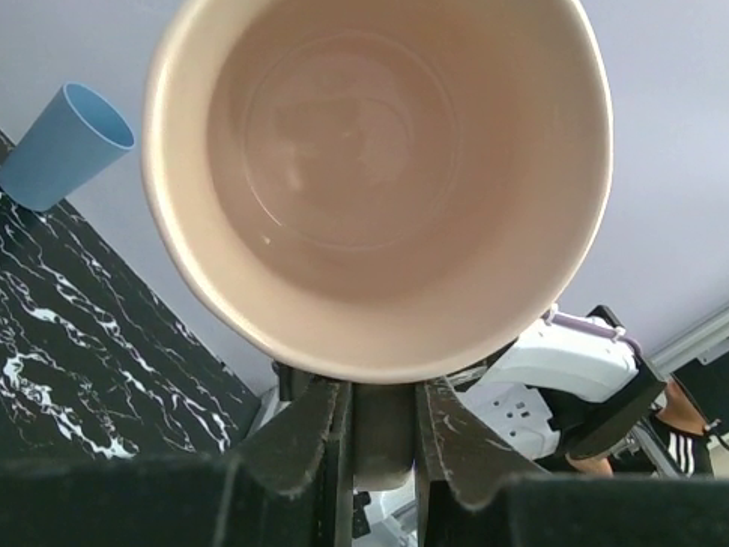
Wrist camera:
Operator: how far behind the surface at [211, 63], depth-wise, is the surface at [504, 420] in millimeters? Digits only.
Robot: 425
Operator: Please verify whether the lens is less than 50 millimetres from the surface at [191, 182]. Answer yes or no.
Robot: No
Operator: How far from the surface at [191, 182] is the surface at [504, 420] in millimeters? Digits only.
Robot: 477
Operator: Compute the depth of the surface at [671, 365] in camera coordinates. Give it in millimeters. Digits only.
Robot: 799
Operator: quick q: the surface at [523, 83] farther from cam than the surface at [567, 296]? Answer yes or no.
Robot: No
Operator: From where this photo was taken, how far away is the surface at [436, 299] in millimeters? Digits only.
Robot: 129
